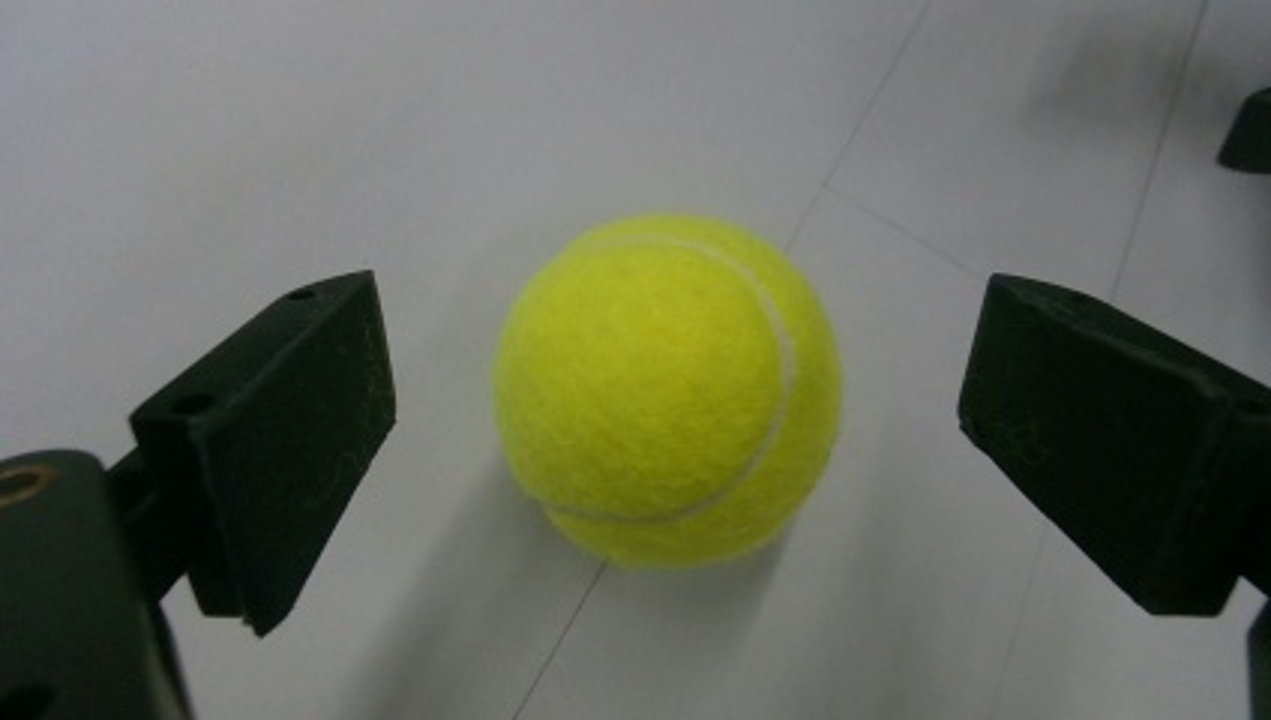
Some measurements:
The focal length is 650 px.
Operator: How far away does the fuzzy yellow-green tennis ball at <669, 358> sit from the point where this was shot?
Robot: About 0.097 m.
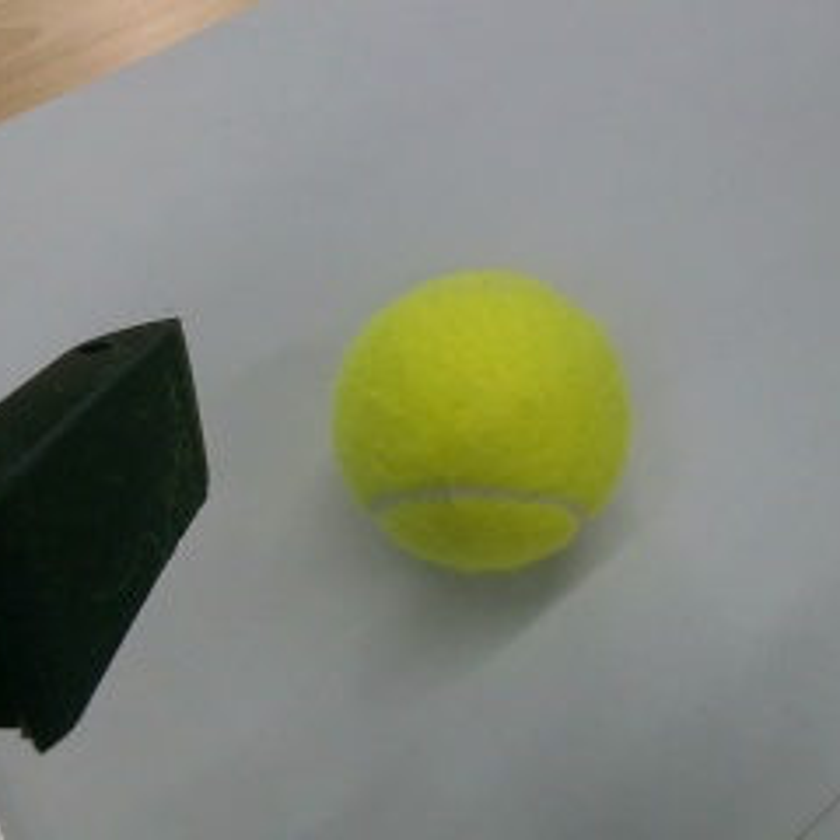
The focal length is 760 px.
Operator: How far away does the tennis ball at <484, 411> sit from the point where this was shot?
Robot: About 0.143 m.
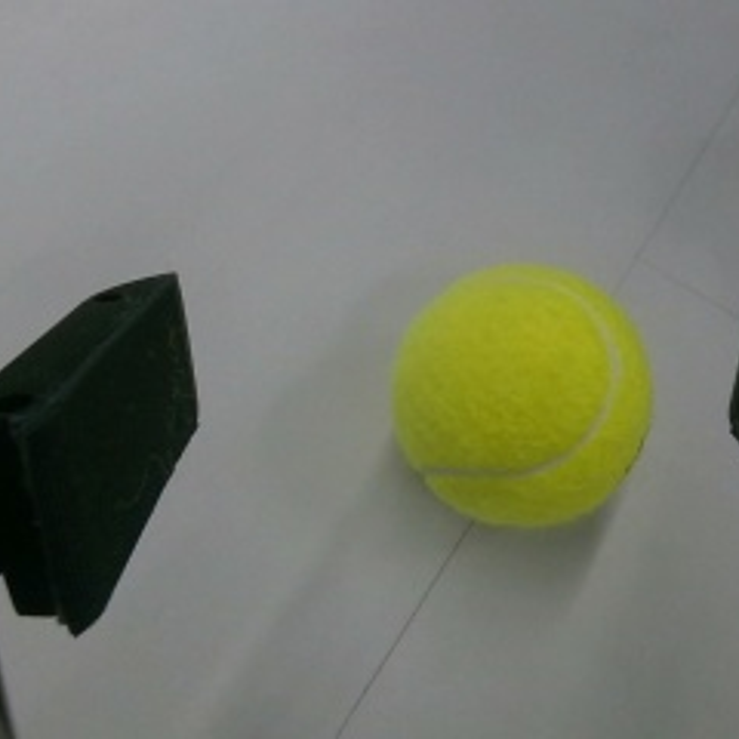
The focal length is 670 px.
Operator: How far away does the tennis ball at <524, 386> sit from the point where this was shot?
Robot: About 0.143 m.
